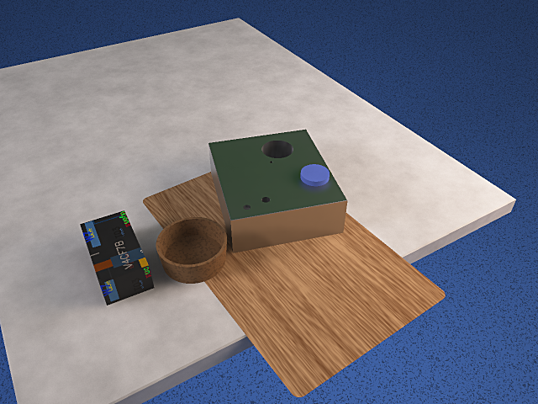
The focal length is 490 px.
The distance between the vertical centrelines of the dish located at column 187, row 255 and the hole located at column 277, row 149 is 21 centimeters.
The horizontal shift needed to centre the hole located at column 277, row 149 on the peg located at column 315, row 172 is 9 centimeters.
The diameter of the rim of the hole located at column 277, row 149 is 5 centimeters.
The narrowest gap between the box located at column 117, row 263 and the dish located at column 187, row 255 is 2 centimeters.
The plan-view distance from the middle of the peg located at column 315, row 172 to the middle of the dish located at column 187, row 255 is 20 centimeters.
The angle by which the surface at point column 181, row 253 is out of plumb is 90 degrees.
